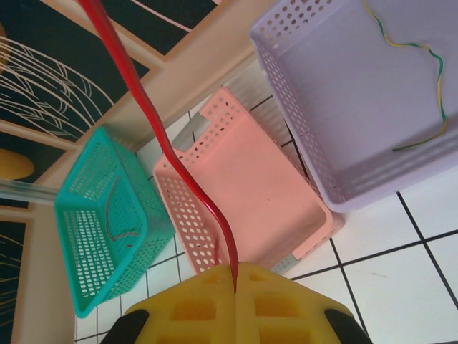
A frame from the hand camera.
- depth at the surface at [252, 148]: 498 mm
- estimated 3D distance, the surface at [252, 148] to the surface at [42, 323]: 727 mm
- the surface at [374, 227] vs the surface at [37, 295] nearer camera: the surface at [374, 227]
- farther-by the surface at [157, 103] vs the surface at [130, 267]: 124 mm
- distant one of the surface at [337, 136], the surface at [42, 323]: the surface at [42, 323]
